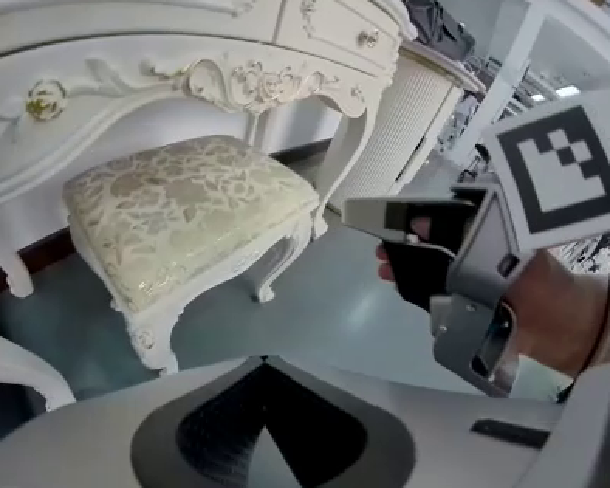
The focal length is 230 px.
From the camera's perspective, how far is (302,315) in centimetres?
71.5

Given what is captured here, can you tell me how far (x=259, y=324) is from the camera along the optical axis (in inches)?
25.25

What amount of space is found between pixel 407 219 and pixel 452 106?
0.95 metres

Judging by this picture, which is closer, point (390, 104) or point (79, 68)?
point (79, 68)

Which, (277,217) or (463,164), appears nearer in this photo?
(277,217)

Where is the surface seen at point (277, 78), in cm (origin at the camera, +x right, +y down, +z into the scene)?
(-2.8, -21.9, 27.0)

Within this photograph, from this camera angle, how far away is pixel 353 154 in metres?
0.69

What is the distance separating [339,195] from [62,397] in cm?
117.2

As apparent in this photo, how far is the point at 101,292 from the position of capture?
19.53 inches

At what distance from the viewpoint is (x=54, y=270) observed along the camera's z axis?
1.508 ft

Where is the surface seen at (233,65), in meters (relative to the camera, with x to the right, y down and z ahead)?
(-0.070, -0.193, 0.207)

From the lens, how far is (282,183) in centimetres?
36.5

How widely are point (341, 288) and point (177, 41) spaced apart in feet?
2.65

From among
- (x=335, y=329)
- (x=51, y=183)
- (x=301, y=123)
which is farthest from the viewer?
(x=301, y=123)

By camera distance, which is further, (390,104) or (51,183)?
(390,104)

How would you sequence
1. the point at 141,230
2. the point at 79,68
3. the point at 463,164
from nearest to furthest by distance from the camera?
the point at 79,68
the point at 141,230
the point at 463,164

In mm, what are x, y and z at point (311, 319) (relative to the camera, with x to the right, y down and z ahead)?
(26, 238, 717)

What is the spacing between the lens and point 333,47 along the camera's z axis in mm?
307

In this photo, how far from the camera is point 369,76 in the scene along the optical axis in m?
0.43

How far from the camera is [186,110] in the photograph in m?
0.60

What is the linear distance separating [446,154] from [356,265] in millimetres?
2817

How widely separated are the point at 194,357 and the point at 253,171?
0.48m

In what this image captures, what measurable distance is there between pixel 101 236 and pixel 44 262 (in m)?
0.61
